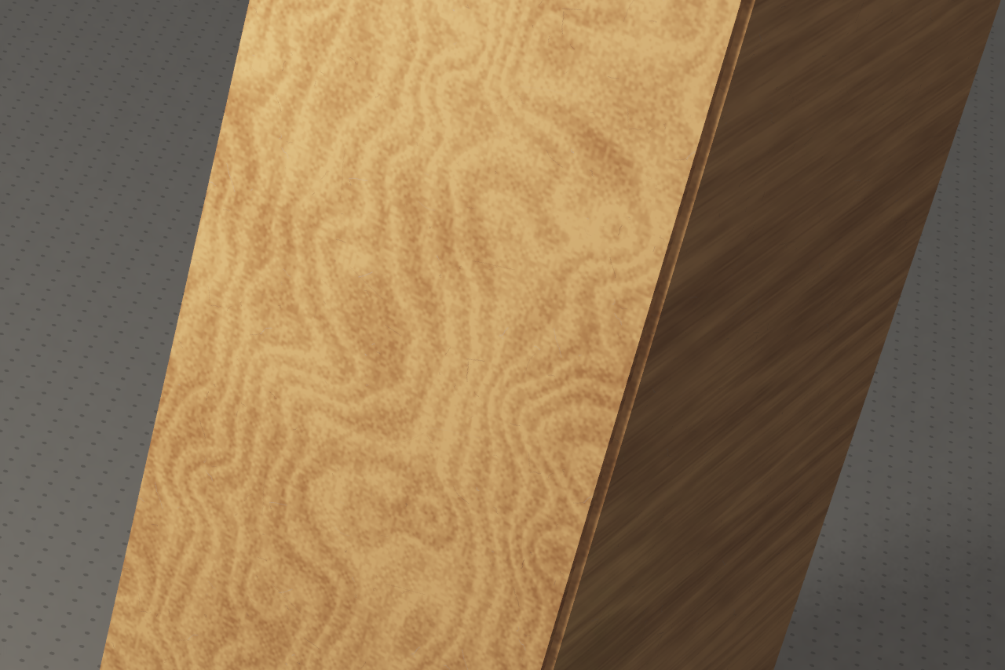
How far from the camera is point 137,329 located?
1.999 meters

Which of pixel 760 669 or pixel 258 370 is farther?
pixel 760 669

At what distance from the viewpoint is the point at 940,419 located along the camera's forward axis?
213.1 centimetres

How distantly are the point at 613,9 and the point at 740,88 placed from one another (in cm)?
5.1

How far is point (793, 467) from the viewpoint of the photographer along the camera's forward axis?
148.4 cm

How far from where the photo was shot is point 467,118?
1248 mm

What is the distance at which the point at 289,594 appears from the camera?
1.361 m

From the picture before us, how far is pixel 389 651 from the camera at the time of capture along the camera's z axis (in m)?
1.346

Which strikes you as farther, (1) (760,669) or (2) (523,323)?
(1) (760,669)

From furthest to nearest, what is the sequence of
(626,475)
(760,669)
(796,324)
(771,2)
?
1. (760,669)
2. (796,324)
3. (626,475)
4. (771,2)

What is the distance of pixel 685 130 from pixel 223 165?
19.5cm

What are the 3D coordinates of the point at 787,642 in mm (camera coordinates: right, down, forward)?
(151, 164, 1879)

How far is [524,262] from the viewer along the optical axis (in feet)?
4.121

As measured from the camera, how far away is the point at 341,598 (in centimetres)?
134.9

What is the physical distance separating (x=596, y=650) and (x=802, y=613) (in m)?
0.571

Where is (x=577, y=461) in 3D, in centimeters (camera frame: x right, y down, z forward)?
(2.7, 4.6, 127.3)

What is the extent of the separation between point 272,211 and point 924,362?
3.126 ft

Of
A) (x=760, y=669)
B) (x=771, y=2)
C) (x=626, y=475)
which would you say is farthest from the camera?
(x=760, y=669)

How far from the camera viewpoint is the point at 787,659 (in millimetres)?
1866

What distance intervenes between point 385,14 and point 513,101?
0.189 ft

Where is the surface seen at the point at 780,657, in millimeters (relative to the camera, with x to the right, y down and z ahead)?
(147, 171, 1866)

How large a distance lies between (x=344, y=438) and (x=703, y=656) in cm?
24.2
